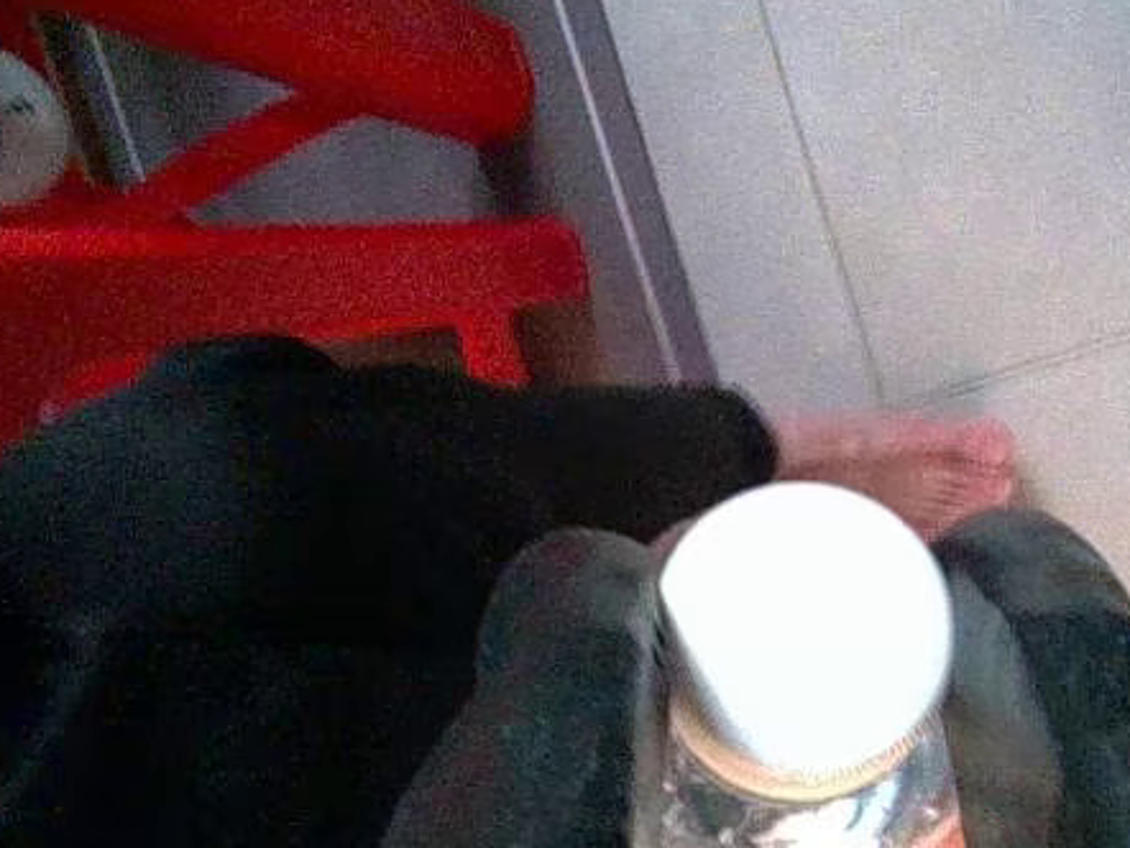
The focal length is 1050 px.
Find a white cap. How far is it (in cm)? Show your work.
Location: (806, 609)
Endpoints: (674, 652), (949, 627)
Size in the image = sqrt((949 - 674)**2 + (652 - 627)**2) = 276 px
Actual size ~ 2.3 cm
Depth = focal length * actual size / size in the image = 1050 * 2.3 / 276 = 8.8 cm
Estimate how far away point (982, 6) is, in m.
0.614
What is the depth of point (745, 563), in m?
0.090
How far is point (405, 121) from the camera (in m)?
0.675
